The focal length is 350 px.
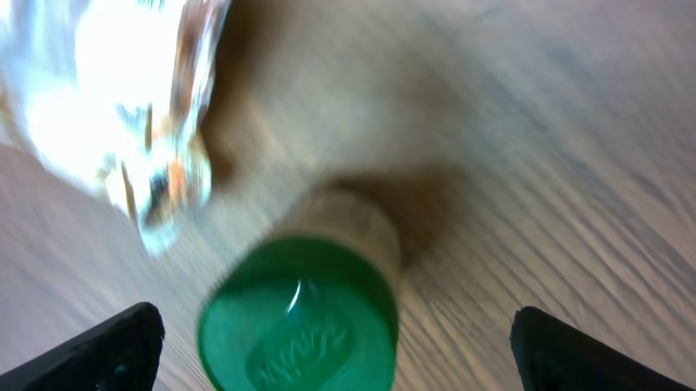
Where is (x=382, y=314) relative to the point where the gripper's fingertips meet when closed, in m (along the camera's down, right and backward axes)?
(0.000, 0.011, -0.008)

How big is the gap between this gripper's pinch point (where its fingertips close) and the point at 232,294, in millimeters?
34

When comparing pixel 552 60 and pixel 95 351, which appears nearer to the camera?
pixel 95 351

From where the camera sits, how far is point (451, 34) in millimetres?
156

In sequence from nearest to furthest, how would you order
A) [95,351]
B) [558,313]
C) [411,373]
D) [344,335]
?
[95,351], [344,335], [558,313], [411,373]

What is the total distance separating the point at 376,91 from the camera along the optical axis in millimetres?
167

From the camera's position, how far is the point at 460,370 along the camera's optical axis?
0.200 metres

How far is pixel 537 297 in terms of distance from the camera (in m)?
0.181

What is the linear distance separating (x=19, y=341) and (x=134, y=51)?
0.251m

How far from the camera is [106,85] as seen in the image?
0.479 feet

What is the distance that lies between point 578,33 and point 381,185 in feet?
0.351

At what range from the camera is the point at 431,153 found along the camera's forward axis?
0.171 m

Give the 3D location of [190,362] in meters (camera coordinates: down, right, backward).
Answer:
(0.111, -0.102, -0.232)

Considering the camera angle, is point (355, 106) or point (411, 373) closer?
point (355, 106)

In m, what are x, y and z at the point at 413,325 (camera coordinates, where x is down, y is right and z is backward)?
(0.073, 0.038, -0.197)

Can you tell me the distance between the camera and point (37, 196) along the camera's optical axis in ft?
0.713

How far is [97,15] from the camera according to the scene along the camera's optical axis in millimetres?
139

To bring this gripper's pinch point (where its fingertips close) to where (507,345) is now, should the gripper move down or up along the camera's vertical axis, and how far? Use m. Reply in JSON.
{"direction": "down", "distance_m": 0.048}

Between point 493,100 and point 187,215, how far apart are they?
0.173m

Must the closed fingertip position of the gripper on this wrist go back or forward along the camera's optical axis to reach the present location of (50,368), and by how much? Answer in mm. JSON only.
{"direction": "back", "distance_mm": 36}

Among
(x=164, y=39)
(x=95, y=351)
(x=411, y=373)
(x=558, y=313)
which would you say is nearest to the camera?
(x=95, y=351)

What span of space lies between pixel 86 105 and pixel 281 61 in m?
0.091

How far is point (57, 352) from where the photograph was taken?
0.064 meters

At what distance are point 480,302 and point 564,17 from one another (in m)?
0.139

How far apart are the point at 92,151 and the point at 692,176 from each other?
28.6 cm

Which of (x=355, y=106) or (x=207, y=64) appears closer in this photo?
(x=207, y=64)

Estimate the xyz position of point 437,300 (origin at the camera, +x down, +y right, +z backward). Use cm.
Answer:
(5.8, 5.0, -19.1)
